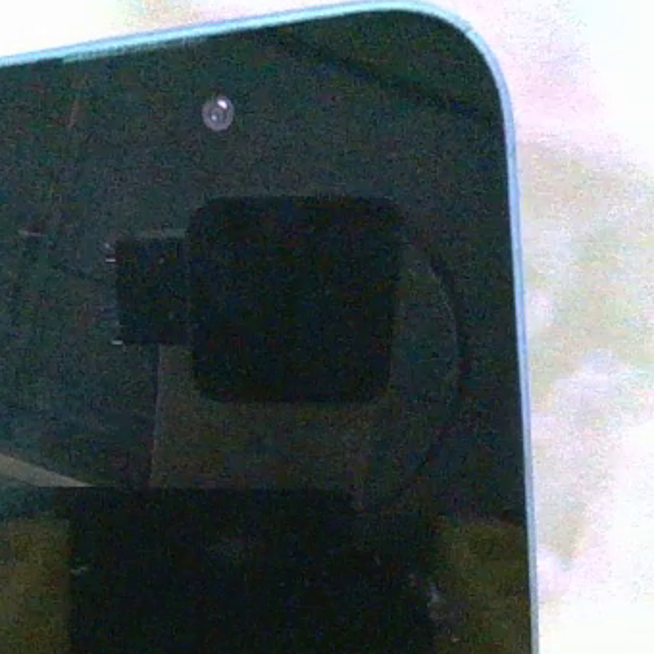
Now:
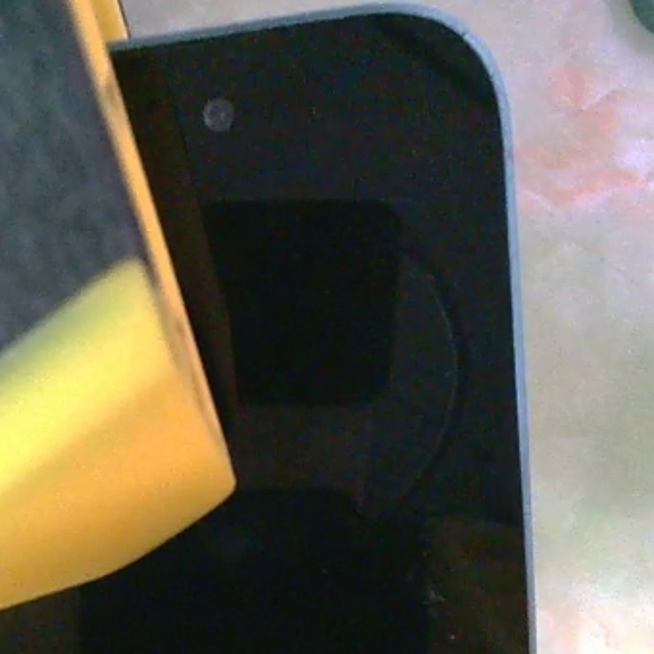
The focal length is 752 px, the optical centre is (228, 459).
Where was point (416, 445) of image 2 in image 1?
moved
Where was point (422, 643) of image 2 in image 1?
moved
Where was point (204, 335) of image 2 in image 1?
moved
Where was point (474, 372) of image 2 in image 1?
moved
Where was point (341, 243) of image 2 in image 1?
moved
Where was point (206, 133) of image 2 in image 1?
moved
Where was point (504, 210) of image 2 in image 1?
moved
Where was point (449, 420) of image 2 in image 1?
moved
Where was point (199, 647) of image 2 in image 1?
moved
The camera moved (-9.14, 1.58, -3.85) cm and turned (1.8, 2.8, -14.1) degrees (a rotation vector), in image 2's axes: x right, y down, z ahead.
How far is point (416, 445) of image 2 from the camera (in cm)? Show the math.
Same point in image 1: it moved, so can't triangulate
Estimated depth ~ 7.7 cm
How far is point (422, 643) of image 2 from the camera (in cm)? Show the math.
Same point in image 1: it moved, so can't triangulate
Estimated depth ~ 8.2 cm
